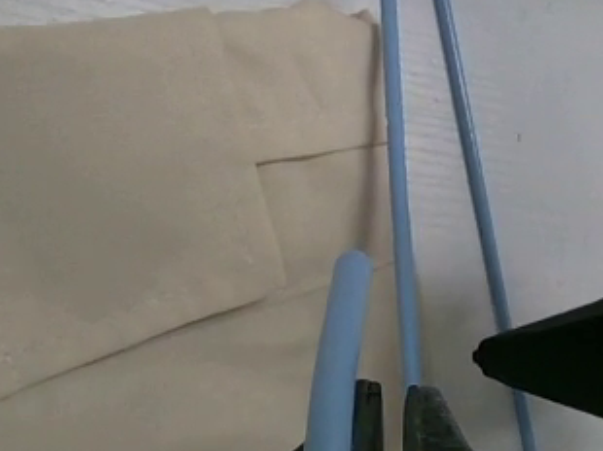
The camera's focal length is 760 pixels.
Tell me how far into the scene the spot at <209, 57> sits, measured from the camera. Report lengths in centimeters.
approximately 17.7 centimeters
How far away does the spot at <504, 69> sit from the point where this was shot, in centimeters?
approximately 26.6 centimeters
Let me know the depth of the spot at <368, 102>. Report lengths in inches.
approximately 7.9 inches
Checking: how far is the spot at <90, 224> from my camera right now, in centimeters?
approximately 17.0 centimeters
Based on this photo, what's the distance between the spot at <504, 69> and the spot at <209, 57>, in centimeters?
approximately 12.8 centimeters
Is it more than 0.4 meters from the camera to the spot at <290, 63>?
no
